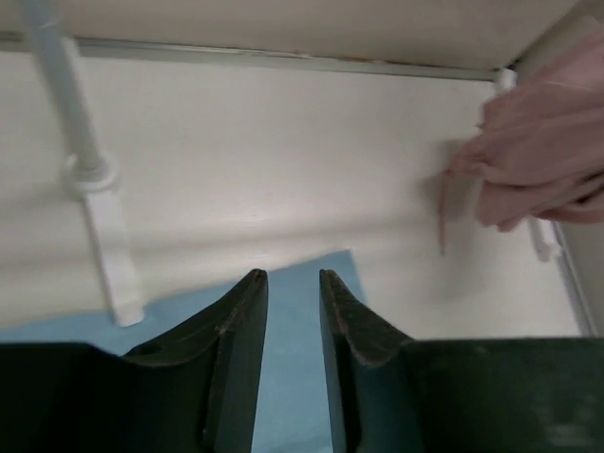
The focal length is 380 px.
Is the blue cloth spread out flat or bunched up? The blue cloth is spread out flat.
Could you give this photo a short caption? Gripper over blue and pink cloth
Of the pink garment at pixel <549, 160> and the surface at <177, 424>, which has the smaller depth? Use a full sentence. Comparing the pink garment at pixel <549, 160> and the surface at <177, 424>, the smaller distance from the camera belongs to the surface at <177, 424>.
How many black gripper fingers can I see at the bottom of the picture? Two fingers
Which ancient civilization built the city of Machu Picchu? The Inca built Machu Picchu in the 15th century.
